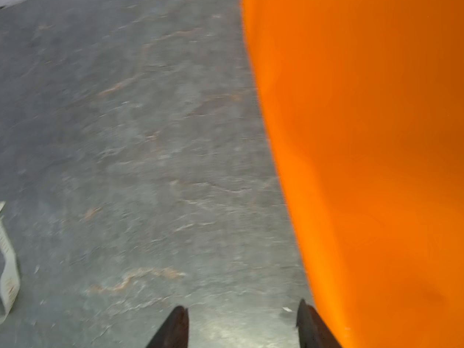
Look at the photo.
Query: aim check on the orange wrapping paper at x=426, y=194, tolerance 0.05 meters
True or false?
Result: False.
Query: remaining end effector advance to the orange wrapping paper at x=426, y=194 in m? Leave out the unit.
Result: 0.073
